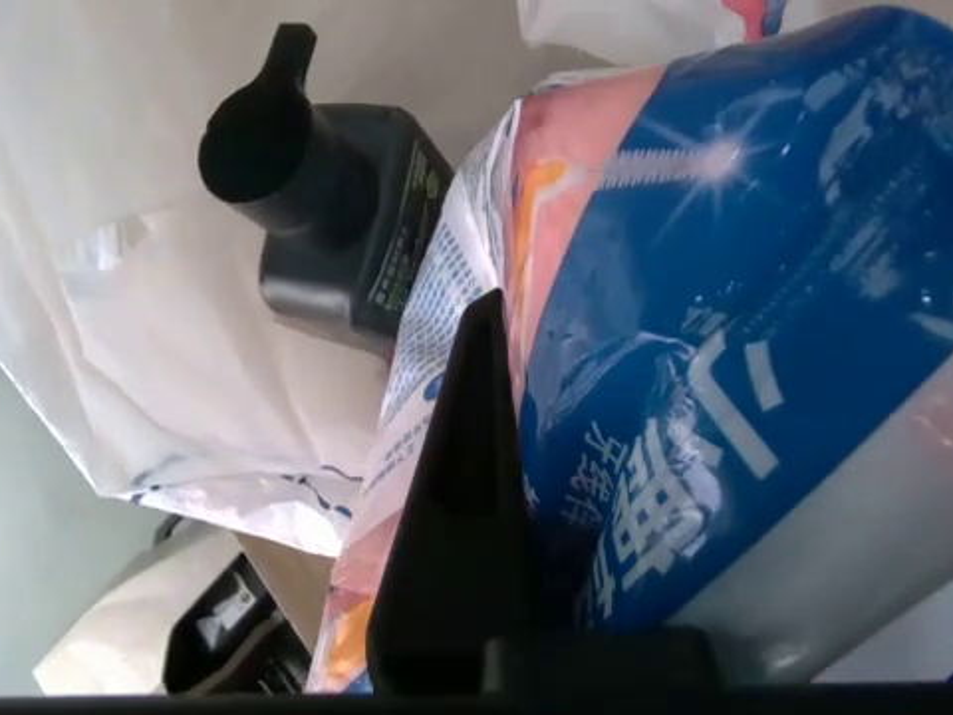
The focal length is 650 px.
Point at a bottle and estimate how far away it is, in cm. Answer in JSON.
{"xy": [332, 171], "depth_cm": 15.2}
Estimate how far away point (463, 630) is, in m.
0.069
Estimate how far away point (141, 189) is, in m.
0.231
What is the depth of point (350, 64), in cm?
27.8
